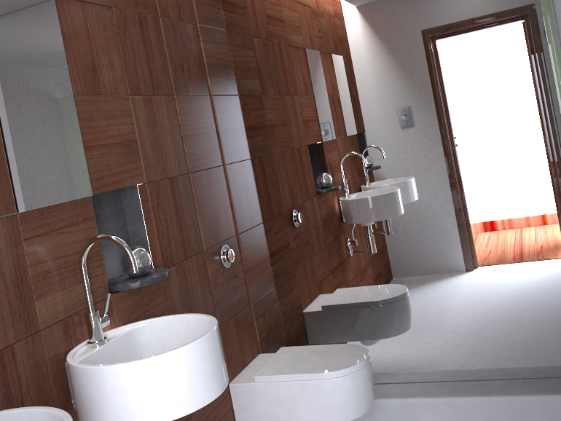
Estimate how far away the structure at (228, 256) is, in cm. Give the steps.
Endpoints: (227, 245), (225, 268)
Real span ≈ 9.8 cm
Span in the image = sqrt((227 - 225)^2 + (268 - 245)^2) = 23 px
Focal length ≈ 650 px
Depth = focal length * real span / span in the image = 650 * 9.8 / 23 = 277.0 cm
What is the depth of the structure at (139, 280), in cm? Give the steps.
Endpoints: (109, 287), (169, 273)
Real span ≈ 20.5 cm
Span in the image = sqrt((169 - 109)^2 + (287 - 273)^2) = 62 px
Depth = focal length * real span / span in the image = 650 * 20.5 / 62 = 214.9 cm
